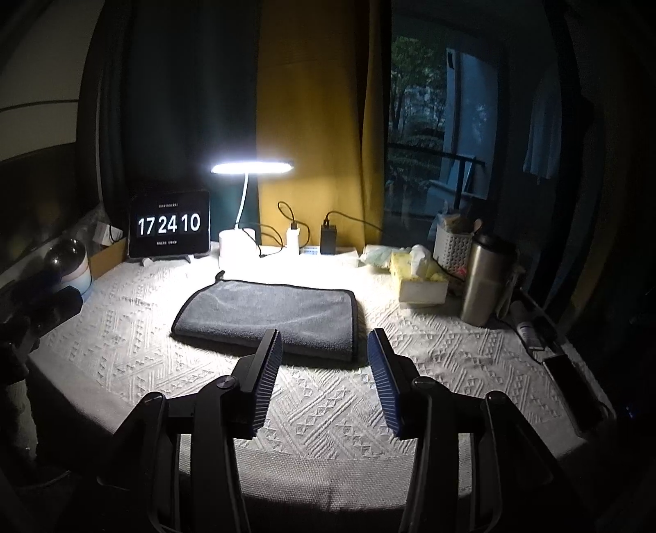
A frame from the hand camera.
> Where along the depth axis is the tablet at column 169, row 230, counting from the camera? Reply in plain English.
The tablet at column 169, row 230 appears at a camera distance of 594 millimetres.
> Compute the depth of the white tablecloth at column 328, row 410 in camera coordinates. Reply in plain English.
From where the picture was taken, the white tablecloth at column 328, row 410 is about 270 millimetres away.
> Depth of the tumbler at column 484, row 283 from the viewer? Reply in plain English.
Looking through the camera, the tumbler at column 484, row 283 is about 375 millimetres away.
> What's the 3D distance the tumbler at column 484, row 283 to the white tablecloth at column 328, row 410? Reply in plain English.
The segment joining the tumbler at column 484, row 283 and the white tablecloth at column 328, row 410 has a length of 326 millimetres.
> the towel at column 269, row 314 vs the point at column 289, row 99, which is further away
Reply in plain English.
Comparing the towel at column 269, row 314 with the point at column 289, row 99, the object at greater depth is the point at column 289, row 99.
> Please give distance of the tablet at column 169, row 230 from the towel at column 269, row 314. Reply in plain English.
Taking depth into account, the tablet at column 169, row 230 and the towel at column 269, row 314 are 414 millimetres apart.
